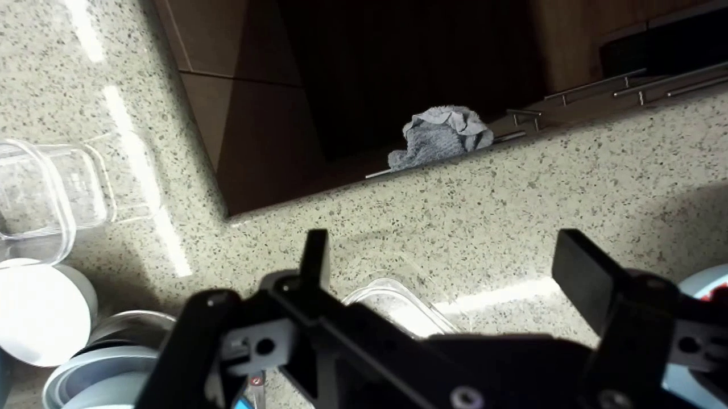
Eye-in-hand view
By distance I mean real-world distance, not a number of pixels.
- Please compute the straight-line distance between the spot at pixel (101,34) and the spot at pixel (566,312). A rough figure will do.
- Roughly 0.58m.
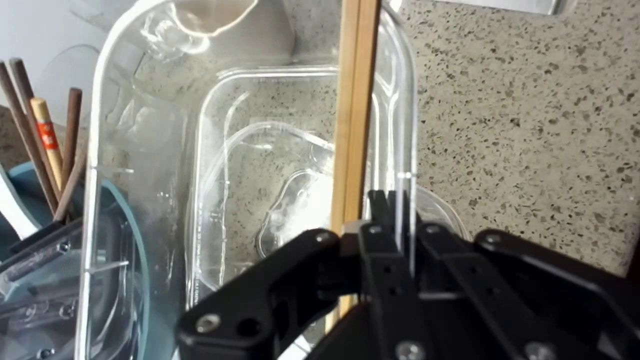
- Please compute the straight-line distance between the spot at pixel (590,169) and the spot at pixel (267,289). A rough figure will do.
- Roughly 0.27m.
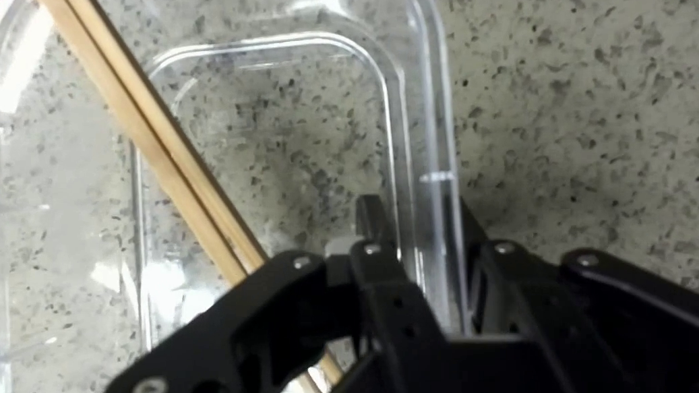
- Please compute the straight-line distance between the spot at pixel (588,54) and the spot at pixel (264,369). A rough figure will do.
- Roughly 0.15m.
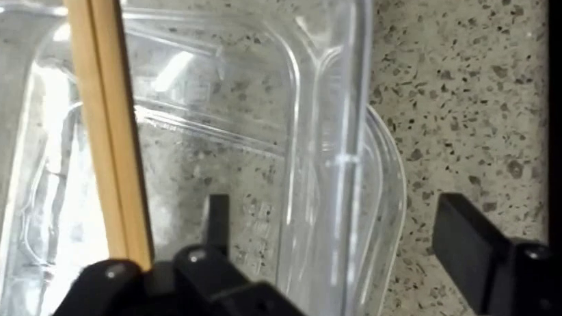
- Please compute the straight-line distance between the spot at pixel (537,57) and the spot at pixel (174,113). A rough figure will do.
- Roughly 0.19m.
